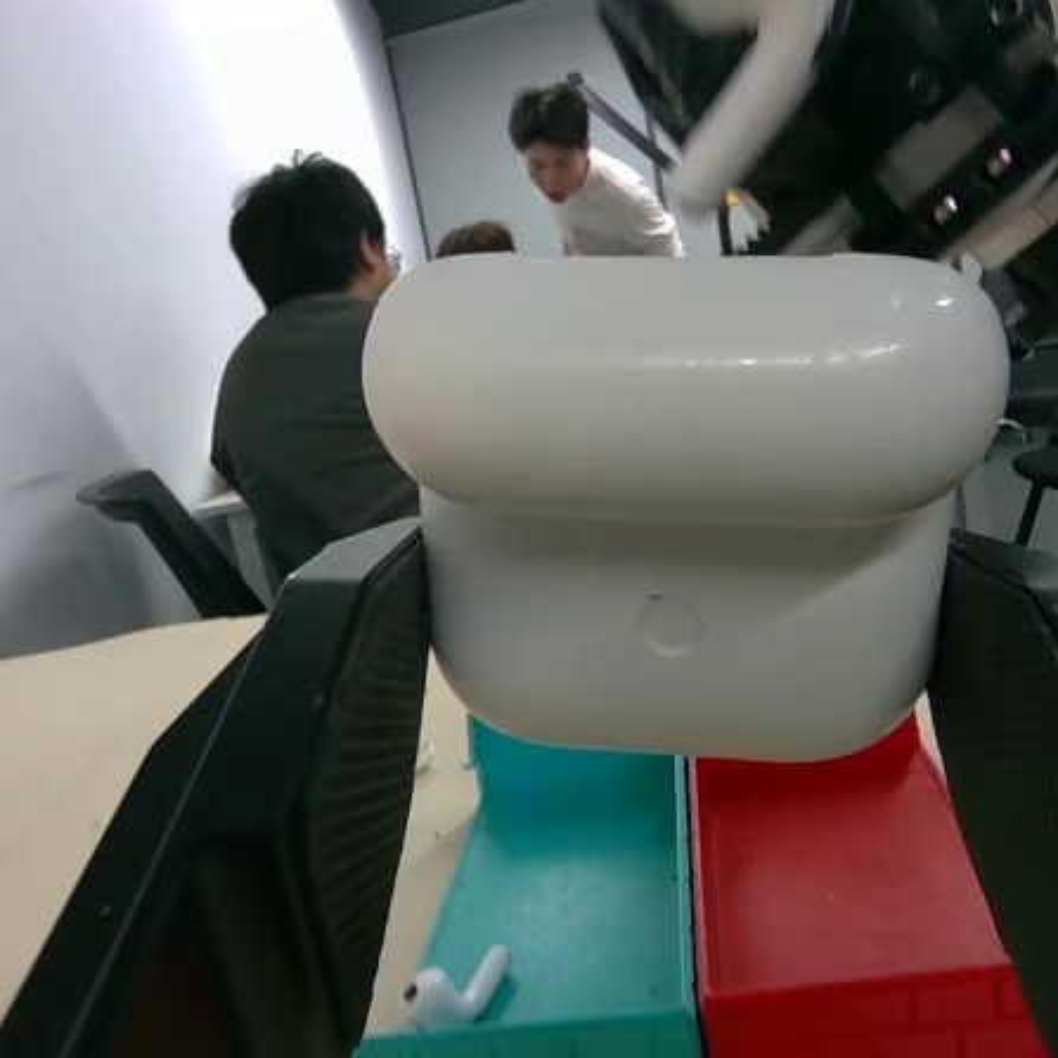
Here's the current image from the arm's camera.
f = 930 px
Can I get the width of the white case near (682, 517) (centimetres)?
Close to 5.1 cm.
